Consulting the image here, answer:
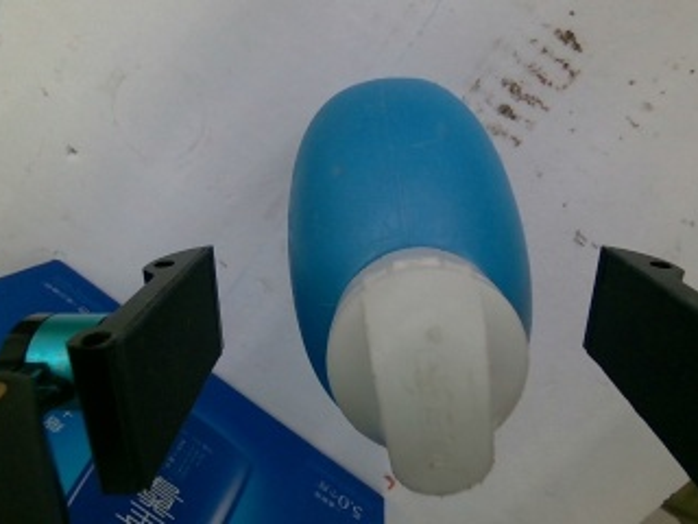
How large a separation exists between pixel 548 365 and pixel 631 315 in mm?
204

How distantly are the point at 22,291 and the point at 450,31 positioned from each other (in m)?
0.25

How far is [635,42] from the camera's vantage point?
0.23m

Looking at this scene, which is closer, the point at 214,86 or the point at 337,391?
the point at 337,391

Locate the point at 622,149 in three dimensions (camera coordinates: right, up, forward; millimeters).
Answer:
(146, 60, 246)

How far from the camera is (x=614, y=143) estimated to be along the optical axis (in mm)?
246

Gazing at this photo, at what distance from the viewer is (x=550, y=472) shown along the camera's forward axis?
11.64 inches

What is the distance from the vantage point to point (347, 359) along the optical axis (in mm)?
74

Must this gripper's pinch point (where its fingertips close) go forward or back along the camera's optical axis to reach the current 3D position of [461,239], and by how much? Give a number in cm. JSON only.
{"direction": "back", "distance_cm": 2.5}

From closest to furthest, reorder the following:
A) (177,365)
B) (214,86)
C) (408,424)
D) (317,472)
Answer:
(408,424) → (177,365) → (214,86) → (317,472)

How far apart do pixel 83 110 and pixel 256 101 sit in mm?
94

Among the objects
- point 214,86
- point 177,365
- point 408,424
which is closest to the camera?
point 408,424

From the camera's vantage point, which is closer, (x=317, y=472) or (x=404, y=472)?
(x=404, y=472)

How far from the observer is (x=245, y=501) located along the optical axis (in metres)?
0.23

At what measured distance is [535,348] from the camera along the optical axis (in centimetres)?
27.6

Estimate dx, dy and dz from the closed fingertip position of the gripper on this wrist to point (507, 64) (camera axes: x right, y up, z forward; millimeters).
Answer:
(68, 109, 127)

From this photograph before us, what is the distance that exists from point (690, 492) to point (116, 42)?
43.1 centimetres

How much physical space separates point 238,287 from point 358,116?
19.4cm

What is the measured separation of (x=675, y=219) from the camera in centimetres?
25.3

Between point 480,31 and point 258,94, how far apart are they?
0.389ft

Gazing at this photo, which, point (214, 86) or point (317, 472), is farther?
point (317, 472)

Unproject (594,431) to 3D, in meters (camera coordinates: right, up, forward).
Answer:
(0.152, -0.105, 0.287)

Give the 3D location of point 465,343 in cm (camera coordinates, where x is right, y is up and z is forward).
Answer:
(1.7, -1.2, 6.7)

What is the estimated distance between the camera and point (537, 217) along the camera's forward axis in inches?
10.13

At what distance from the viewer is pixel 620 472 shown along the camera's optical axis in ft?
0.96

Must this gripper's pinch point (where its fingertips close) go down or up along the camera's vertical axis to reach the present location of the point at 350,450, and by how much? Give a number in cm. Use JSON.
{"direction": "down", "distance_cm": 11.2}

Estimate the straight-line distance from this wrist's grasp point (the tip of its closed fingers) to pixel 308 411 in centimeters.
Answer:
20.2
